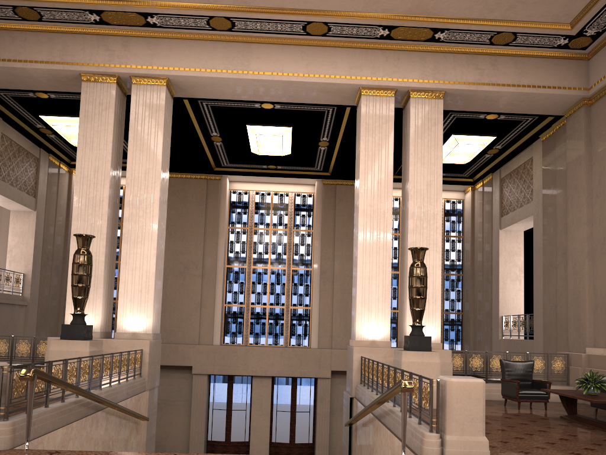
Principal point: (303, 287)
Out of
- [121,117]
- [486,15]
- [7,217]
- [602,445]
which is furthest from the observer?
[7,217]

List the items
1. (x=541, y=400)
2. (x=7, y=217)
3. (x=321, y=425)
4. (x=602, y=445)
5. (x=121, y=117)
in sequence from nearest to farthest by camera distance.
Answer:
1. (x=602, y=445)
2. (x=541, y=400)
3. (x=121, y=117)
4. (x=321, y=425)
5. (x=7, y=217)

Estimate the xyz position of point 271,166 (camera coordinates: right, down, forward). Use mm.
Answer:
(-1021, -3907, 16819)

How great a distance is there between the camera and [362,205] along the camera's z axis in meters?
10.7

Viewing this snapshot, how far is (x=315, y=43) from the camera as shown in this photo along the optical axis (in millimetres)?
10784

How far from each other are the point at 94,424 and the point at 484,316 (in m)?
12.7

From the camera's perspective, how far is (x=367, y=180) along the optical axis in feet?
35.3

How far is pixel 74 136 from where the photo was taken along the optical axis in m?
14.2

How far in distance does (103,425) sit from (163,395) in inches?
385

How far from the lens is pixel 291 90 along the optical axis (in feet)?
36.6

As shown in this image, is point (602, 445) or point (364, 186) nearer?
point (602, 445)

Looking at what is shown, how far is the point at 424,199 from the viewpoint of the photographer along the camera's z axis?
10.8 metres

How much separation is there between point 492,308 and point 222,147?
31.1 ft

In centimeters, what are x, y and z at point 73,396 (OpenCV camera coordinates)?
(-380, 179, 862)

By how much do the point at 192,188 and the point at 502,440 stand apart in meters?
13.7

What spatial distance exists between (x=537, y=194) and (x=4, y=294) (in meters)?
14.3

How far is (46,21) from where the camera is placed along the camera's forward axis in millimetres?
10431

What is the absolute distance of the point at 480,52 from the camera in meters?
10.9

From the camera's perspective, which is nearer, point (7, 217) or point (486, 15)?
point (486, 15)

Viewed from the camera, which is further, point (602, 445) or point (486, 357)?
point (486, 357)

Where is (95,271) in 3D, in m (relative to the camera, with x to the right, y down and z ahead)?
(-4.15, -0.33, 10.42)

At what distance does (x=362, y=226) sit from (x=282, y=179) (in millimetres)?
7717

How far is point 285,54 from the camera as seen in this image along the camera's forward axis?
10.7 metres
